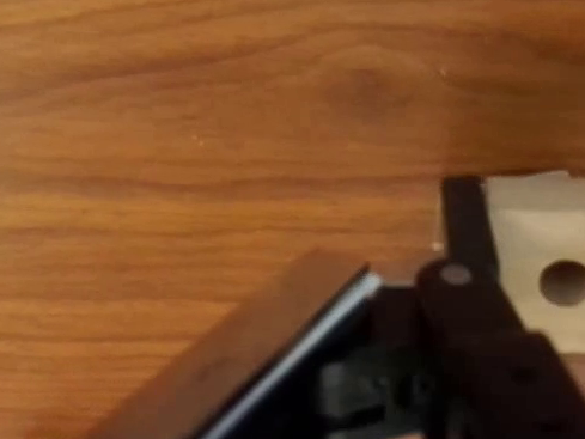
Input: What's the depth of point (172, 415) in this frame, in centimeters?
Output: 10.2 centimeters
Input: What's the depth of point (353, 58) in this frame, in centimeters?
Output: 19.2 centimeters
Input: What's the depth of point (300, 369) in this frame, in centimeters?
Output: 10.8 centimeters
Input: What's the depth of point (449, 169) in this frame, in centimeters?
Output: 19.6 centimeters
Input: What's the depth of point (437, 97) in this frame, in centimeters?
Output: 19.0 centimeters
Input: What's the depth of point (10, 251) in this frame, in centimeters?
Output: 24.3 centimeters
